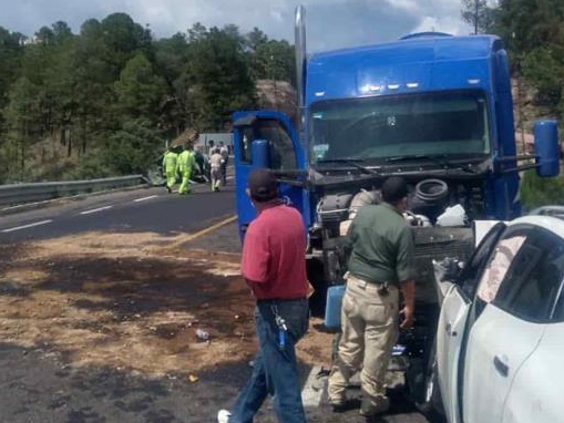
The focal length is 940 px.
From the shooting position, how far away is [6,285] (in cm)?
1206

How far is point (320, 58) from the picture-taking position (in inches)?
438

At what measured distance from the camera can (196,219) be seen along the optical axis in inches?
825

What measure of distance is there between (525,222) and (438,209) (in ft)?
14.9

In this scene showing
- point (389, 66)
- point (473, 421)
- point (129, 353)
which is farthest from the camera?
point (389, 66)

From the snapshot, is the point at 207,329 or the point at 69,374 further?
the point at 207,329

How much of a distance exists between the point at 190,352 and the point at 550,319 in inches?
201

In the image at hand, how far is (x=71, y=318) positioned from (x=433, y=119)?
449cm

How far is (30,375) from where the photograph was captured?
7.64 m

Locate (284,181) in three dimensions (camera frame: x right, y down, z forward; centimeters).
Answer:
(2, -33, 1016)

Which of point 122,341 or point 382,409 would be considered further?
point 122,341

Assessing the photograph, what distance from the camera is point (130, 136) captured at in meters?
69.4

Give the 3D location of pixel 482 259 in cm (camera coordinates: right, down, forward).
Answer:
(117, 28, 546)

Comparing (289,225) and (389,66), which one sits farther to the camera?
(389,66)

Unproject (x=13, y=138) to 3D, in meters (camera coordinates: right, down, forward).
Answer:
(-21.57, -5.85, 75.44)

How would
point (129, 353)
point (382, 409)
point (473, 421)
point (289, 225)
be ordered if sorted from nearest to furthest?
point (473, 421)
point (289, 225)
point (382, 409)
point (129, 353)

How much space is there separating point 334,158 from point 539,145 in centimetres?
232

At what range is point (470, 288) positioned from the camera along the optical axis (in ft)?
18.0

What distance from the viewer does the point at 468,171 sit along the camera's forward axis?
31.8 ft

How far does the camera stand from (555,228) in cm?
439

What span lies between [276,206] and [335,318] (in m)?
2.08

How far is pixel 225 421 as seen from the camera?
6.29 metres

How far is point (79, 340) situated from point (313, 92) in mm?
3919
